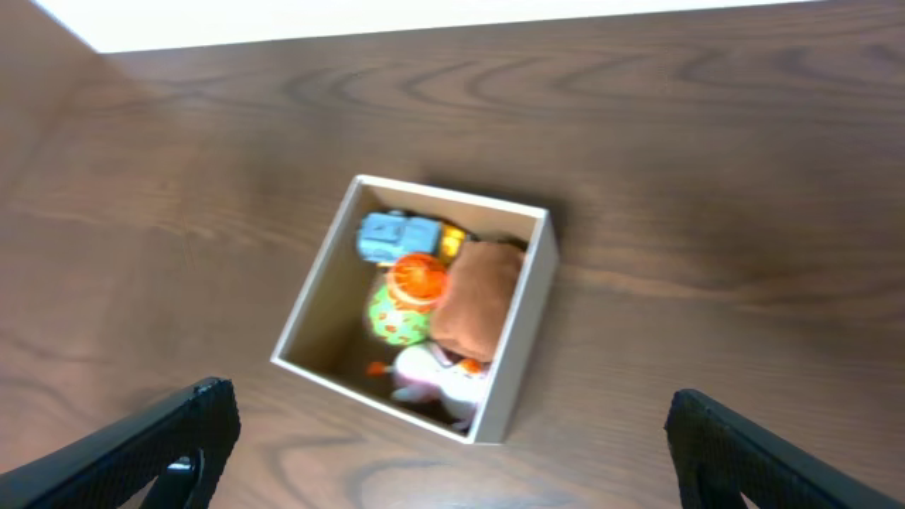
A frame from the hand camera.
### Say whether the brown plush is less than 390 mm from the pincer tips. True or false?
True

